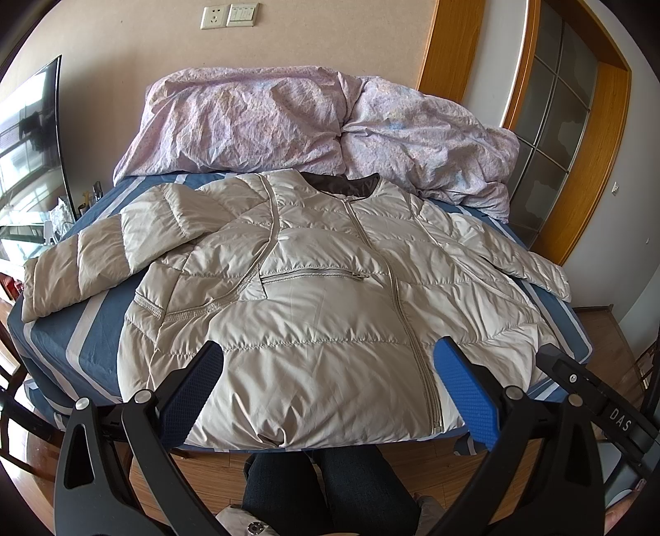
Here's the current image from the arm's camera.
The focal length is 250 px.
What depth does the camera see the surface at (416, 100) at (millimeters)? Number only.
Answer: 504
Work out which of the surface at (377, 217) and the surface at (213, 220) is closer to the camera.
Answer: surface at (213, 220)
How far off is the surface at (164, 217) from whoever took this picture (millimeters)? Number only.
Answer: 311
